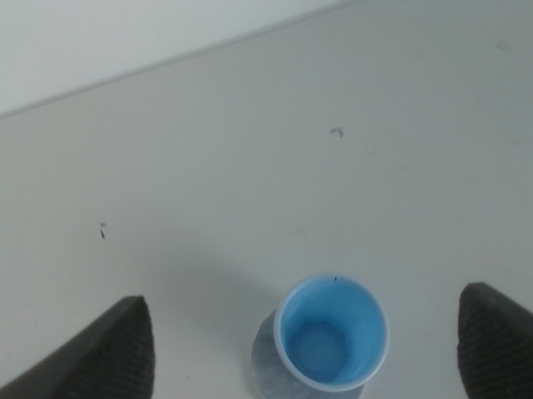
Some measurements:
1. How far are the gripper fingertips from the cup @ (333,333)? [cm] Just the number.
27
